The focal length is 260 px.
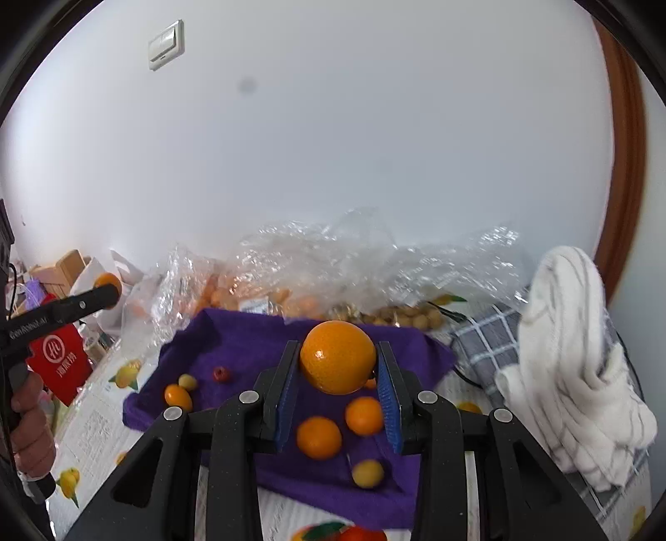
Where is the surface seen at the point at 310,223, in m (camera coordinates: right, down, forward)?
(-0.037, -0.082, 0.351)

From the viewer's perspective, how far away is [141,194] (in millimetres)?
414

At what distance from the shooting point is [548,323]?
0.754ft

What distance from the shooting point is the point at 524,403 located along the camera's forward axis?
17.7 centimetres

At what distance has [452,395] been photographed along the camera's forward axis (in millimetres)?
253

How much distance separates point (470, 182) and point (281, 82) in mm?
304

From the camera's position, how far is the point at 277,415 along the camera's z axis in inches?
2.89

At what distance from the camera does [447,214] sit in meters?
0.347

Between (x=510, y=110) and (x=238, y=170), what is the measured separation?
0.423 meters

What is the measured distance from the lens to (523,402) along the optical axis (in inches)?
7.01

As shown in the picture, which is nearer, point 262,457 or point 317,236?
point 262,457

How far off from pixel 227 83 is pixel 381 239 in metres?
0.336

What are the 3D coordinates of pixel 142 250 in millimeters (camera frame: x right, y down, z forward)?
(-490, -80, 508)

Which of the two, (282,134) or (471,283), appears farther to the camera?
(282,134)

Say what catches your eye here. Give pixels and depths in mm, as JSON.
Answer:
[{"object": "small red fruit", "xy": [222, 373], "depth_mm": 282}]

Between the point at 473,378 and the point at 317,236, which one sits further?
the point at 317,236

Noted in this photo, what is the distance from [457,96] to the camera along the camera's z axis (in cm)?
24.8

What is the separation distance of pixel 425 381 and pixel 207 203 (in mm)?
436
